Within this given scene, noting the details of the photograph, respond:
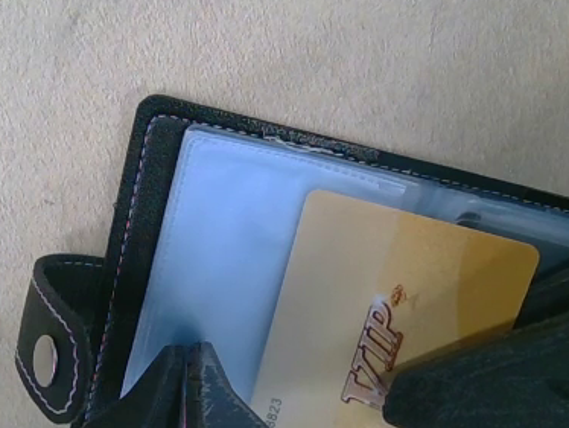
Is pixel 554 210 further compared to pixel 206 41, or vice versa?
pixel 554 210

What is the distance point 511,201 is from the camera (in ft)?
0.52

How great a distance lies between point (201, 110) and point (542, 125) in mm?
89

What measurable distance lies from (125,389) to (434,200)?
9.0 cm

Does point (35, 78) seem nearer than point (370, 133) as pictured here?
Yes

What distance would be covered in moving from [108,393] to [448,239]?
9.1 centimetres

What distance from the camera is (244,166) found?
13.7 centimetres

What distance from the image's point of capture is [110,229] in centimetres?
13.6

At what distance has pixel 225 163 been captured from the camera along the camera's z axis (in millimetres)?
136

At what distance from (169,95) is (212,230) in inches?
1.29

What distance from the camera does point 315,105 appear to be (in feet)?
0.48

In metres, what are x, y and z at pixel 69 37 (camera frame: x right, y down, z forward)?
(-0.047, -0.039, 0.129)

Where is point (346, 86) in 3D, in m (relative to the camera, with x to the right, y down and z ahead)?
(0.014, -0.030, 0.146)

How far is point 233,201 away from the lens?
0.454ft

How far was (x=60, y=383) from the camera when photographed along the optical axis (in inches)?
4.15

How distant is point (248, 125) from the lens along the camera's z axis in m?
0.14

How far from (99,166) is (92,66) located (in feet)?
0.07

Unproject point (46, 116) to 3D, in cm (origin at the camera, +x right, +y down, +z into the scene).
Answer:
(-5.4, -2.2, 13.1)

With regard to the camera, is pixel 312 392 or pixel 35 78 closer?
pixel 35 78

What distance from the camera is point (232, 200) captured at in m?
0.14

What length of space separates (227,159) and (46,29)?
49 millimetres
